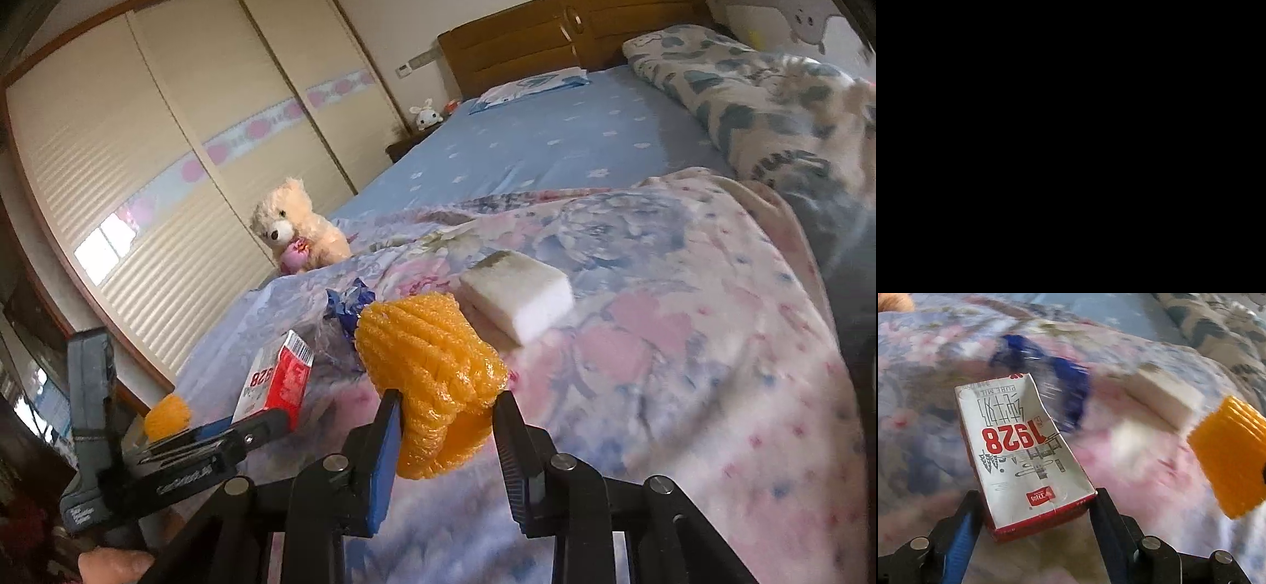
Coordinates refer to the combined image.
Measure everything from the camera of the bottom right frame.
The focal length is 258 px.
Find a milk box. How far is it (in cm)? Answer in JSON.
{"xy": [1020, 454], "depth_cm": 11.6}
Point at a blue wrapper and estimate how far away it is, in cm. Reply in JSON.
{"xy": [1042, 364], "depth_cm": 19.4}
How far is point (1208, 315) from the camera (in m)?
0.62
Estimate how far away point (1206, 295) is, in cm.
90.2
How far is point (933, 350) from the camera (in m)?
0.26
